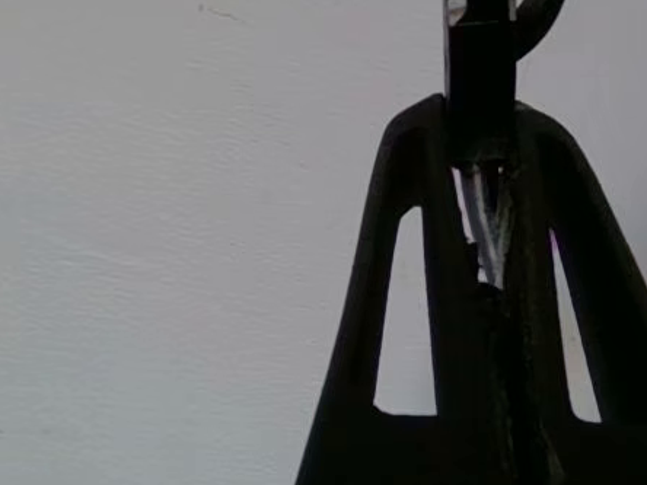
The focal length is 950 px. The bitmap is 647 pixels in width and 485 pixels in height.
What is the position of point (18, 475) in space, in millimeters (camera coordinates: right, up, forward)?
(-103, -78, 334)

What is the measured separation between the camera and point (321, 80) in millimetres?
358

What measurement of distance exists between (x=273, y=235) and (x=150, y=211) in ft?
0.152

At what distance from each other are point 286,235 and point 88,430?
0.321 ft

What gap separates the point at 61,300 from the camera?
1.094ft

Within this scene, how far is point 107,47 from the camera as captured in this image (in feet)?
1.066

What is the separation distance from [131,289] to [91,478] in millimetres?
67

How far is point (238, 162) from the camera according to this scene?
350 millimetres

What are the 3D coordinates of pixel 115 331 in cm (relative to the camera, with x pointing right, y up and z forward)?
(-7.3, -3.1, 34.1)

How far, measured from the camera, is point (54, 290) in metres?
0.332

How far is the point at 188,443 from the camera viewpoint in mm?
355

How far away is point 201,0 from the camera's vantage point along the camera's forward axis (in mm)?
336

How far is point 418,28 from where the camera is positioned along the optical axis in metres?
0.370

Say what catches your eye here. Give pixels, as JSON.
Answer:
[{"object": "plug", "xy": [478, 19]}]

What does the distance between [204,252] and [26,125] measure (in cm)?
7.6
